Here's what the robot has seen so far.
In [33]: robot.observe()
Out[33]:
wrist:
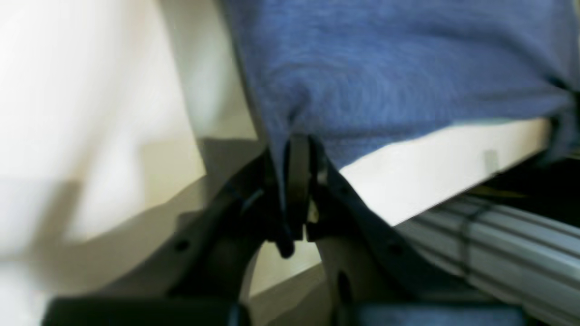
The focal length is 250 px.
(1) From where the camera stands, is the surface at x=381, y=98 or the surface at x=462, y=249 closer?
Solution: The surface at x=381, y=98
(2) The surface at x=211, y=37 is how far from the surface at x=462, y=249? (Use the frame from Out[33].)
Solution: 26.6 centimeters
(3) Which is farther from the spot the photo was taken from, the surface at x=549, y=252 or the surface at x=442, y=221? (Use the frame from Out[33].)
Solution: The surface at x=442, y=221
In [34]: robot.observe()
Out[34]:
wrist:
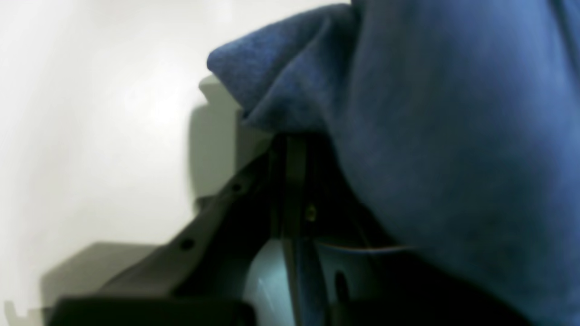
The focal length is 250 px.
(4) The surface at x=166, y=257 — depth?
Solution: 5.8 centimeters
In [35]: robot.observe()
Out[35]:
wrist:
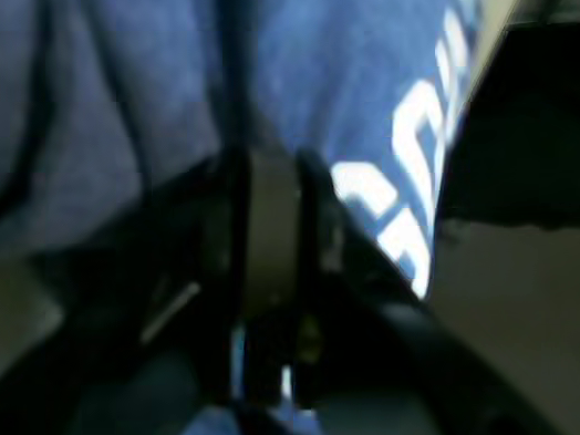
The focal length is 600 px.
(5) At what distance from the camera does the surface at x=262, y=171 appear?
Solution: 9.9 centimeters
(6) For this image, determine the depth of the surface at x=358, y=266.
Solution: 8.9 centimeters
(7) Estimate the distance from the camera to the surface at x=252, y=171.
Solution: 9.9 centimeters
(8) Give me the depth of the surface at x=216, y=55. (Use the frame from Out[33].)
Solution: 12.8 centimeters
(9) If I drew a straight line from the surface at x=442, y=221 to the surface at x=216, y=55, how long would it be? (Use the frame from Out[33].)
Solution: 24.9 centimeters
